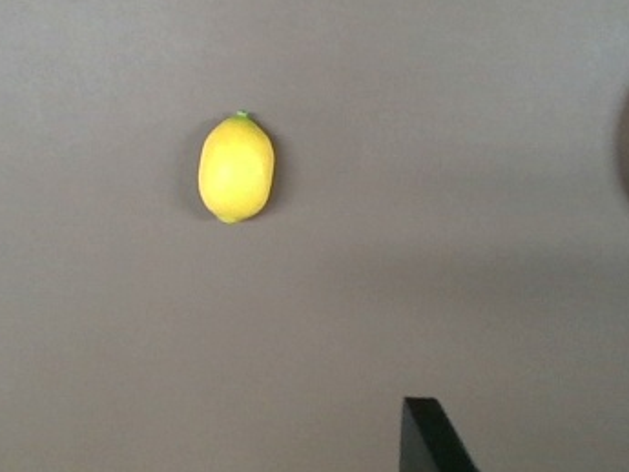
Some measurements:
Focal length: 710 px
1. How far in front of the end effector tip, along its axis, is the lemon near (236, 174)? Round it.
41cm.
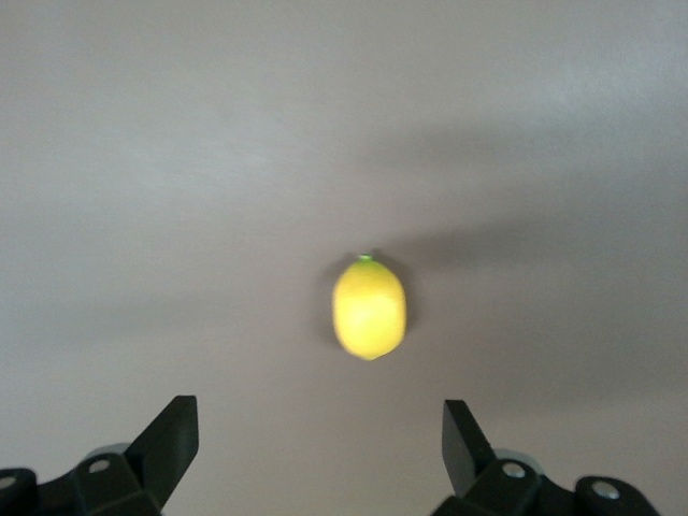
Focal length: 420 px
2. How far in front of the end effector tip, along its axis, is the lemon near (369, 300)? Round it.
19cm.
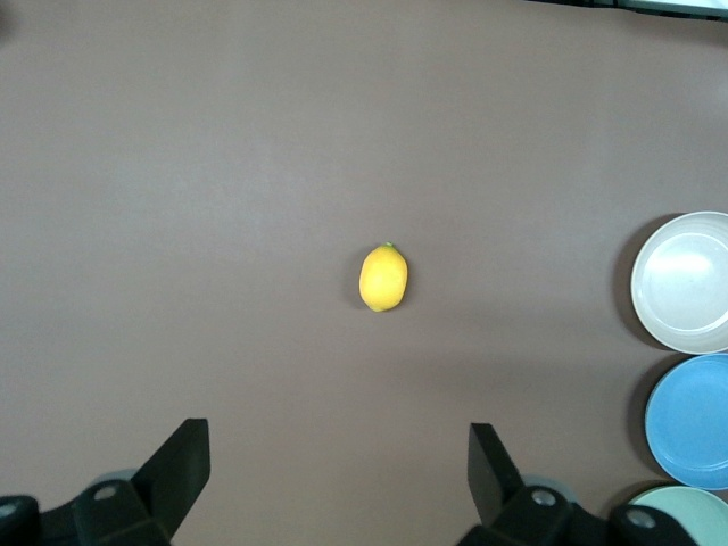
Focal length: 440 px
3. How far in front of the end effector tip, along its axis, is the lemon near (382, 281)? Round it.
41cm.
